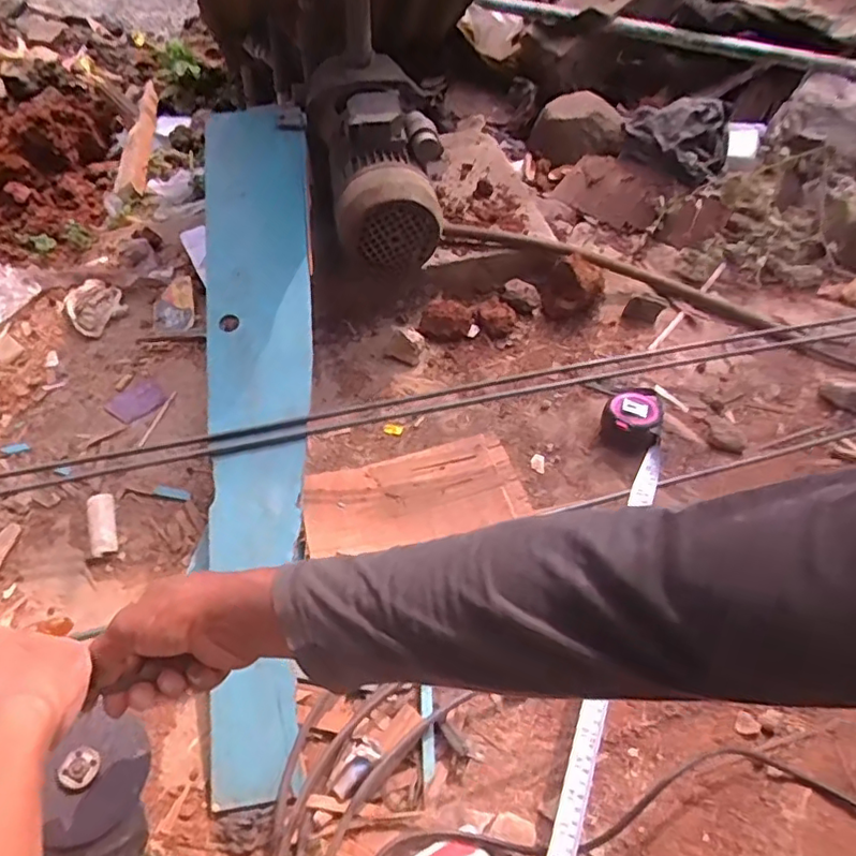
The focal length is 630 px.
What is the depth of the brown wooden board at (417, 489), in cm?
74.0
